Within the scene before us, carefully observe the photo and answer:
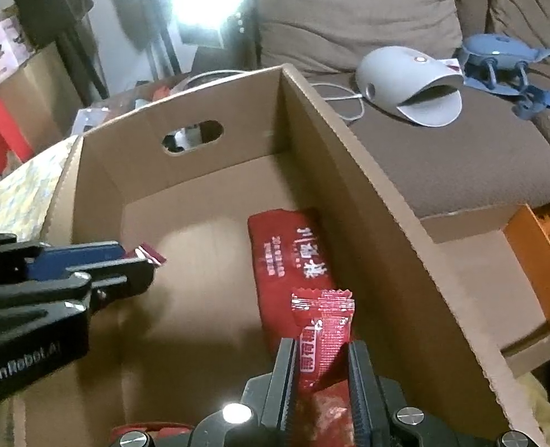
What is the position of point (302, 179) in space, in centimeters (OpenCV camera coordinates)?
(2.9, -4.6, 36.4)

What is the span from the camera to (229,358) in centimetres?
24.5

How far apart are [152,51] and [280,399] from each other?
48.13 inches

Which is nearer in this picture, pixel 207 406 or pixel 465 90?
pixel 207 406

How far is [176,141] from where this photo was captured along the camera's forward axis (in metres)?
0.387

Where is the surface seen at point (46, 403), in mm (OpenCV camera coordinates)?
(-138, 97, 148)

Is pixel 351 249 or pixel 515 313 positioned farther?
pixel 515 313

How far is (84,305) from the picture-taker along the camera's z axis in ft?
0.344

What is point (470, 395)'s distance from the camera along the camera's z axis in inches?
4.74

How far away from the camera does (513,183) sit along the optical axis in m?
0.510

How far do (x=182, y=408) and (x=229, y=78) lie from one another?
304 mm

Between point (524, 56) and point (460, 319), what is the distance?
0.821 metres

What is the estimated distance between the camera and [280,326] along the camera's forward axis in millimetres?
245

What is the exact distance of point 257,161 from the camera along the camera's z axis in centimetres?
40.3

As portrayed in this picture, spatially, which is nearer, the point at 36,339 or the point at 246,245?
the point at 36,339

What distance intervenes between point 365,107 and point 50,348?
0.647 metres

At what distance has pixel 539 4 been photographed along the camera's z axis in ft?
2.152

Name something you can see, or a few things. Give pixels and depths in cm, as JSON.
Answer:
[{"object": "red packet", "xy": [288, 268], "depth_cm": 27.8}, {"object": "small red sachet", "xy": [325, 330], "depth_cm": 12.3}, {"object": "beige sofa", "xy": [470, 168], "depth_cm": 51.1}]
